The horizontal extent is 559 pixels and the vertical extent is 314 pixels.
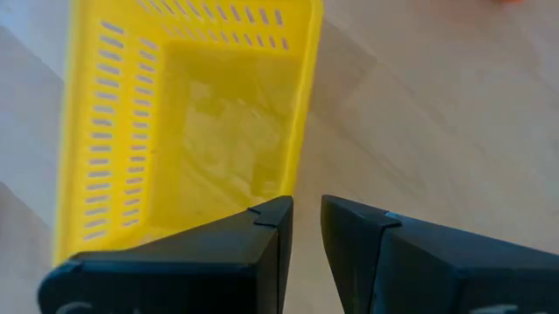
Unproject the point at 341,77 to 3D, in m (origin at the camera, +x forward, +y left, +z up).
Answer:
(0.181, -0.039, 0.053)

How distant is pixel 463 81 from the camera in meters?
0.166

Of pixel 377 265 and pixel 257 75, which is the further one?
pixel 257 75

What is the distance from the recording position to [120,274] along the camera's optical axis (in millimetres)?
37

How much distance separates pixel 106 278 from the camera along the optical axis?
3.7 cm

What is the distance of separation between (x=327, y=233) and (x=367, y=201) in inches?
3.76

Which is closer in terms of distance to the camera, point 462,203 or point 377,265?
point 377,265

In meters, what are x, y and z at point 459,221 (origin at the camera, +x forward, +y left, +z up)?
(0.168, -0.107, -0.037)

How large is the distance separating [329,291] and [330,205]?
12.3 cm

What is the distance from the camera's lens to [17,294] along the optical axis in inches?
9.81

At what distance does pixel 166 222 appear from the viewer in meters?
0.203

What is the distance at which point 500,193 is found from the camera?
0.534 ft

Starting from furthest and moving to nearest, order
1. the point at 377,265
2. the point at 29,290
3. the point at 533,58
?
the point at 29,290
the point at 533,58
the point at 377,265

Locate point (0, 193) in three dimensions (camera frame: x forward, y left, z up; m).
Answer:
(0.253, 0.254, -0.030)

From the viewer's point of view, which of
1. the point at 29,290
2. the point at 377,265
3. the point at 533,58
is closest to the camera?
the point at 377,265

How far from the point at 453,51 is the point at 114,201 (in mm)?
232

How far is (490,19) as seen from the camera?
6.36 inches

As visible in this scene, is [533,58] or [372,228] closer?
[372,228]

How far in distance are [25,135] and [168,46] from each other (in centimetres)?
16.4

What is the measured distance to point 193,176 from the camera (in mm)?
199

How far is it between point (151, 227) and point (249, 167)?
87mm

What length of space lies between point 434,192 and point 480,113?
53mm

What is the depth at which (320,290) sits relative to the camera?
18.9 centimetres
